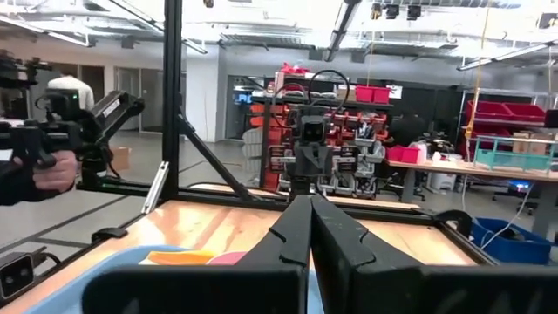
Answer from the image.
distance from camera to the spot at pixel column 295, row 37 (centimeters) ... 493.7
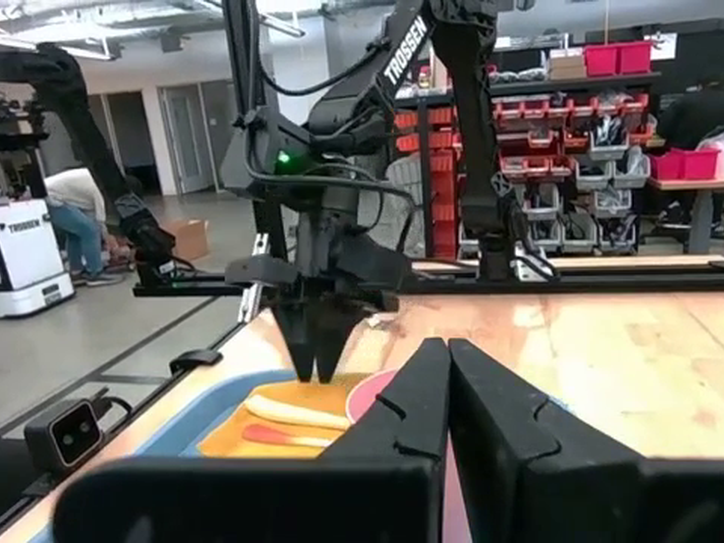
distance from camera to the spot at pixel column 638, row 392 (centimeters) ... 45.5
